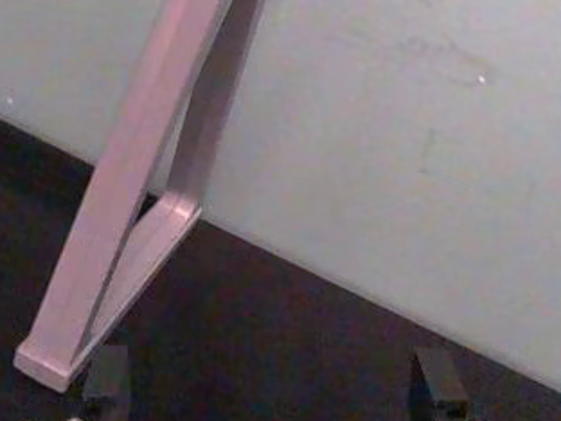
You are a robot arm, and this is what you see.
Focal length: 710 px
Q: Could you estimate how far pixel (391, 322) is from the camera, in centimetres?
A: Seen from the camera, pixel (391, 322) lies at a depth of 43.6 centimetres.
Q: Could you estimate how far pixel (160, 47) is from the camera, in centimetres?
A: Seen from the camera, pixel (160, 47) lies at a depth of 26.1 centimetres.
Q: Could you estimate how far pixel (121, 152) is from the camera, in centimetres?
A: Seen from the camera, pixel (121, 152) lies at a depth of 27.1 centimetres.
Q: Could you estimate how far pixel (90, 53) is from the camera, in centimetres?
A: Seen from the camera, pixel (90, 53) lies at a depth of 43.2 centimetres.
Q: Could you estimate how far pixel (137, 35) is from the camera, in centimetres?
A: Seen from the camera, pixel (137, 35) lies at a depth of 41.9 centimetres.
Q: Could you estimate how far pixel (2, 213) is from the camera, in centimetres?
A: Seen from the camera, pixel (2, 213) lies at a depth of 37.8 centimetres.
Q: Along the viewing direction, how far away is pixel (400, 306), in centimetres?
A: The camera sees pixel (400, 306) at a depth of 44.8 centimetres.
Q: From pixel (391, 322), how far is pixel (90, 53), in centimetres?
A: Taking depth into account, pixel (391, 322) and pixel (90, 53) are 24.8 centimetres apart.
